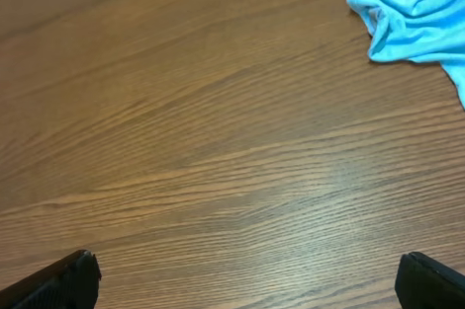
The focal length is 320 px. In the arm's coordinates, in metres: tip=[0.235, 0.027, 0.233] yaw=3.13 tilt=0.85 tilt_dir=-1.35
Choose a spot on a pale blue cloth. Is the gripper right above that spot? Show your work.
Pale blue cloth: pixel (451, 19)
Going straight down, the gripper lands at: (312, 278)
Gap right in the image ≈ 0.177 m
Gap up in the image ≈ 0.271 m
Image right, in the arm's axes = (cos(yaw), sin(yaw)) = (cos(3.13), sin(3.13)) = (-1.000, 0.012)
Image up, in the arm's axes = (-sin(yaw), cos(yaw)) = (-0.012, -1.000)
Move = gap right × image right + gap up × image up = 0.177 × (-1.000, 0.012) + 0.271 × (-0.012, -1.000) = (-0.180, -0.269) m
Target = tip + move = (0.235, 0.027) + (-0.180, -0.269) = (0.055, -0.242) m
Length of the move = √((-0.180)² + (-0.269)²) = 0.324 m
Lined up (within 0.02 m)? 0.324 ≥ 0.02, so no
